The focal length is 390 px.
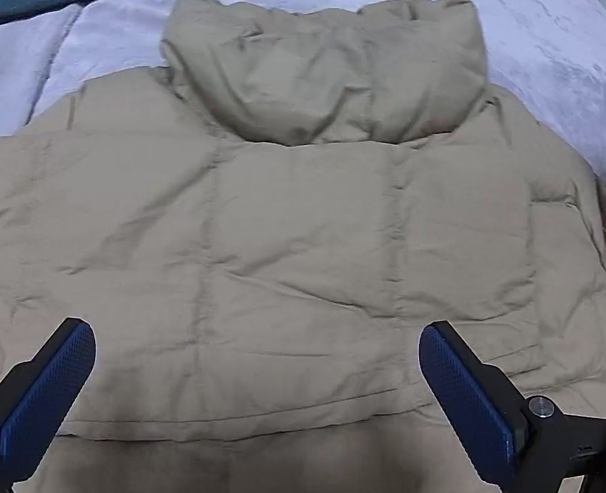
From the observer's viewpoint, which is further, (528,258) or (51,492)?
(528,258)

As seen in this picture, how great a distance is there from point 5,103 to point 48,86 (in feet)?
0.128

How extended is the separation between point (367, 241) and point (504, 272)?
3.65 inches

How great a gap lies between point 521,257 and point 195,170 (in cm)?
20.5

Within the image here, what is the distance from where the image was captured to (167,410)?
0.159 m

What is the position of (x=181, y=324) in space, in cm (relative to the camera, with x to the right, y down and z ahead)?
(-5.4, 3.6, 16.9)

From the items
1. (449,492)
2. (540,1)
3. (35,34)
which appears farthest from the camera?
(540,1)

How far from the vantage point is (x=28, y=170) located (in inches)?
6.94

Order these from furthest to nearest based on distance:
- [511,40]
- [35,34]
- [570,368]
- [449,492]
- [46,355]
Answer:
[511,40], [35,34], [570,368], [449,492], [46,355]

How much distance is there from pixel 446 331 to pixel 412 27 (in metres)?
0.224

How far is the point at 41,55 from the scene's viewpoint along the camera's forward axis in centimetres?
24.9

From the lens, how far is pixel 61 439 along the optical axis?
0.471 feet

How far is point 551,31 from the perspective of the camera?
1.332 ft

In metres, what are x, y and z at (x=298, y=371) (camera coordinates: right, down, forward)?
(-0.001, 0.057, 0.173)

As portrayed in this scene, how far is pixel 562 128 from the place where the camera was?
0.305m

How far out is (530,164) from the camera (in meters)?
0.243

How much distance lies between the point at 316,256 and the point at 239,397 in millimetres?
77

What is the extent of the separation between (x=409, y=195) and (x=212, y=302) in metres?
0.125

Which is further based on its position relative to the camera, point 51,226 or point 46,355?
point 51,226

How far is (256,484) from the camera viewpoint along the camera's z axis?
0.154m

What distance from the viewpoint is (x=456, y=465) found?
6.61 inches

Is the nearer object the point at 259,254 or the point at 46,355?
the point at 46,355

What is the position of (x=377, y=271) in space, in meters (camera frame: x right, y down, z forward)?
(0.039, 0.013, 0.199)
